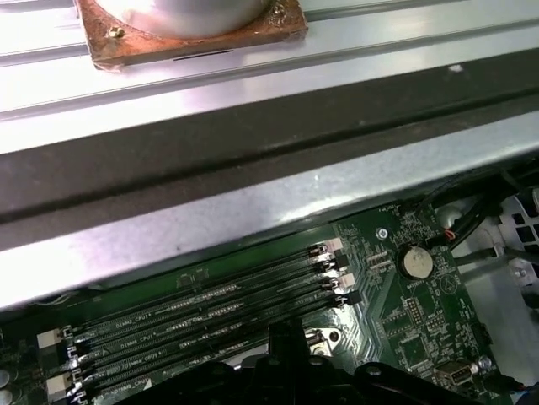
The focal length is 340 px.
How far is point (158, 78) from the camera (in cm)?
22.8
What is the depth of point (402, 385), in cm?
9.7
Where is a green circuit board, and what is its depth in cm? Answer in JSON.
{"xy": [414, 325], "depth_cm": 20.2}
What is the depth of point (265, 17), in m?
0.247
